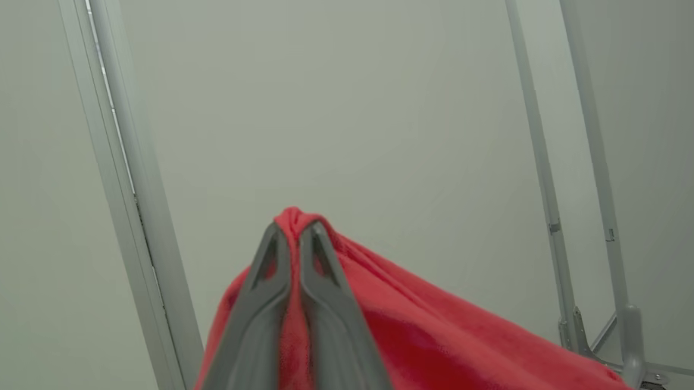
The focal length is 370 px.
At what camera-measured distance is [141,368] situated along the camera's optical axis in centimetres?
41.9

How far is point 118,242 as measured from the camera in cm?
42.2

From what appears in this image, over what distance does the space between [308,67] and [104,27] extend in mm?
305

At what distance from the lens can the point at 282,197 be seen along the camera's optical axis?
0.573 meters

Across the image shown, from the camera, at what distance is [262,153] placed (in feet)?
1.837

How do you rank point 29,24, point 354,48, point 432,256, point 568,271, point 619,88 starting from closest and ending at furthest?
point 29,24
point 354,48
point 432,256
point 619,88
point 568,271

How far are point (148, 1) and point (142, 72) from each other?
10.1 cm

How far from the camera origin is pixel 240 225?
525 mm

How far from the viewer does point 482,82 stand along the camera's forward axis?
0.942 metres

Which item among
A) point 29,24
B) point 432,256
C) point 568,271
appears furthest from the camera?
point 568,271

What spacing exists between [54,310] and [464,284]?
73.5 cm

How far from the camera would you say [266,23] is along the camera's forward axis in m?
0.581

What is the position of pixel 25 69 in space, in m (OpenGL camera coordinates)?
(-0.367, 0.146, -0.381)

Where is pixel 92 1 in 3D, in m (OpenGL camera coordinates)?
(-0.321, 0.248, -0.437)

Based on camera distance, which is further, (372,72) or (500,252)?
(500,252)

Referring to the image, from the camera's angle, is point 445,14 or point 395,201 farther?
point 445,14

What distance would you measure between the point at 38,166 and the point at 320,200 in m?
0.389

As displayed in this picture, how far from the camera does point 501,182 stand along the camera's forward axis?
949mm

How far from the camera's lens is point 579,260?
3.680ft

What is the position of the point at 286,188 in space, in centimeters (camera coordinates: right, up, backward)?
(-9.5, 1.0, -57.9)

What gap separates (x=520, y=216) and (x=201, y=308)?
81.8 centimetres

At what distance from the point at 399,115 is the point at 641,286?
69.2 centimetres

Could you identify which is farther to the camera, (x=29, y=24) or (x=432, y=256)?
(x=432, y=256)
